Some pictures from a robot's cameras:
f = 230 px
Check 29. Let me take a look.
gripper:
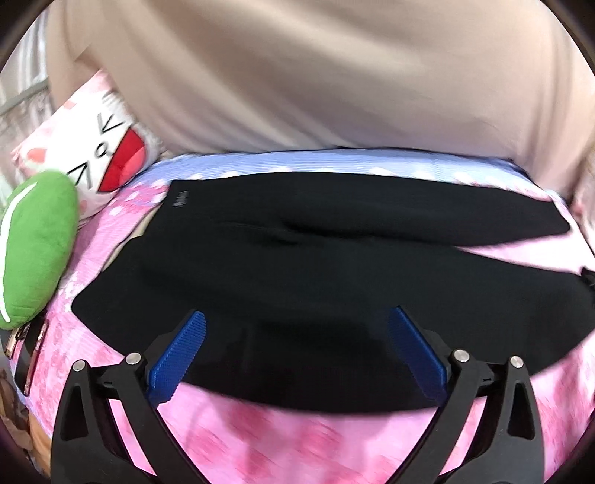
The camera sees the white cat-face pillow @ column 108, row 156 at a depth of 40 cm.
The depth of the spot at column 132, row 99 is 41 cm.
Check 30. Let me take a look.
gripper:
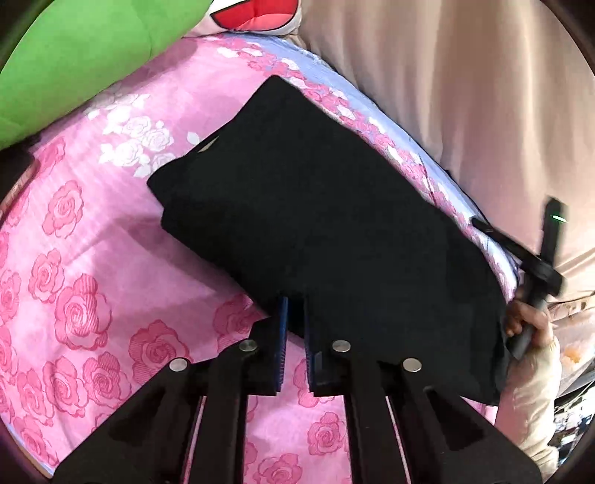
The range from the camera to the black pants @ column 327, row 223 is 16 cm.
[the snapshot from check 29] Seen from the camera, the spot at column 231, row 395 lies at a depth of 13 cm.
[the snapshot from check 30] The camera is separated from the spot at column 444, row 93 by 31 cm.
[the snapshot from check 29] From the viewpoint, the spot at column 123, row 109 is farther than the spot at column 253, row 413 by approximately 27 cm.
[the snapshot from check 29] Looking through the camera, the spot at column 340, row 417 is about 12 cm away.
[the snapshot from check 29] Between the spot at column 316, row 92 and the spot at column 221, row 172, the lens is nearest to the spot at column 316, row 92.
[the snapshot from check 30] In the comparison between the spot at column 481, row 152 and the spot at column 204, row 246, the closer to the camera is the spot at column 204, row 246.
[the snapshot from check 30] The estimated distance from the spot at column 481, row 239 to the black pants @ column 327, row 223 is 53 cm.
